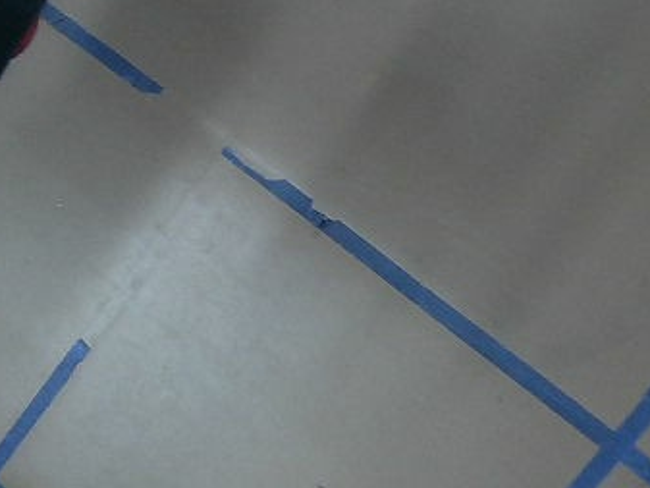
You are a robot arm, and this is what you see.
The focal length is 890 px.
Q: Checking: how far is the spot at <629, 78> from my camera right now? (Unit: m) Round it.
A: About 0.45 m.
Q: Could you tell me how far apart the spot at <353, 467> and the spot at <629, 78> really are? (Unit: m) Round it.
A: About 0.23 m.
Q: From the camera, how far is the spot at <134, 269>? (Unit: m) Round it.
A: About 0.49 m.
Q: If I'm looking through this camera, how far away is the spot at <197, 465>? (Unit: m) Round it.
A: About 0.47 m.
